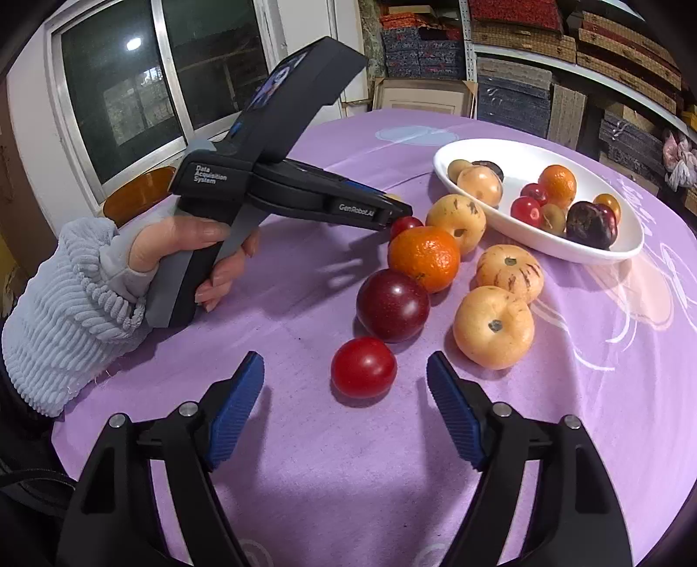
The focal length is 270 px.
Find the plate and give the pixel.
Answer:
(627, 251)

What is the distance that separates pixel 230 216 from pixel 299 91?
0.080 meters

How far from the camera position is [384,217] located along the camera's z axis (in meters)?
0.162

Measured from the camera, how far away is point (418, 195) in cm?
26.6

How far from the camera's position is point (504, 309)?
117mm

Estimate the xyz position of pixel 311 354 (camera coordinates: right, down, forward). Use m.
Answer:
(-0.019, 0.040, 0.156)

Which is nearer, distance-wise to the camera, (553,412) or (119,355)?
(553,412)

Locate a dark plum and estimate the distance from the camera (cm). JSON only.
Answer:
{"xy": [393, 304], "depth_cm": 13.3}

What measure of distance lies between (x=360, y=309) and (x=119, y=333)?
6.58 inches

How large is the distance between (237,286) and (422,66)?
1700 millimetres

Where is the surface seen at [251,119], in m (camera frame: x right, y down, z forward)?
(-0.048, -0.087, 0.113)

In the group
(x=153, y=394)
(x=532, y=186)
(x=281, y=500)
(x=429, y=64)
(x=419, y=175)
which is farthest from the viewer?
(x=429, y=64)

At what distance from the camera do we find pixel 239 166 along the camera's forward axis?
0.112 metres

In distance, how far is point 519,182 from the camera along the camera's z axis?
26.1 centimetres

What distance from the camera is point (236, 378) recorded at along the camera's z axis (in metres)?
0.090

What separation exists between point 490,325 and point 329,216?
102mm

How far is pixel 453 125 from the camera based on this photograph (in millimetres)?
504

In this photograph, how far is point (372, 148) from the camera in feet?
1.313

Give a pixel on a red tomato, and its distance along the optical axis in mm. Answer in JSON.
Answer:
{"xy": [364, 367], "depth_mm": 118}

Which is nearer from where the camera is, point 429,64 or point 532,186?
point 532,186
